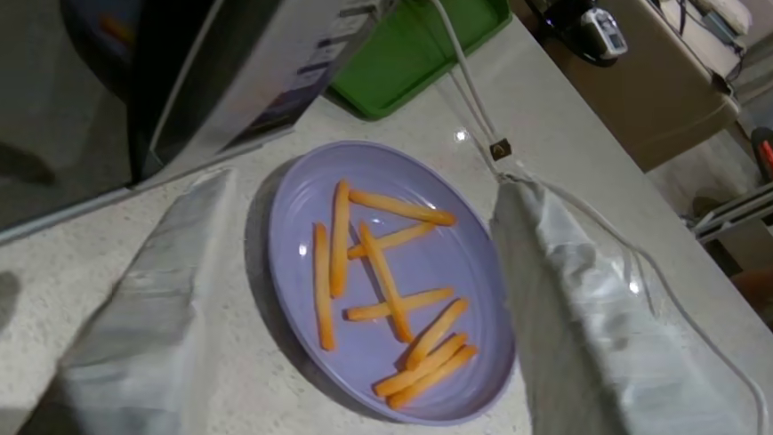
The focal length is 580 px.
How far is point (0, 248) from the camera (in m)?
0.266
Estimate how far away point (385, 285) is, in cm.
37.7
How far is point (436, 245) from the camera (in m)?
0.430
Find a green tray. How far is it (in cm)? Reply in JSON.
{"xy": [404, 57], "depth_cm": 53.9}
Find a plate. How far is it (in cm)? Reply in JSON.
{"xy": [447, 257], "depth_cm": 42.9}
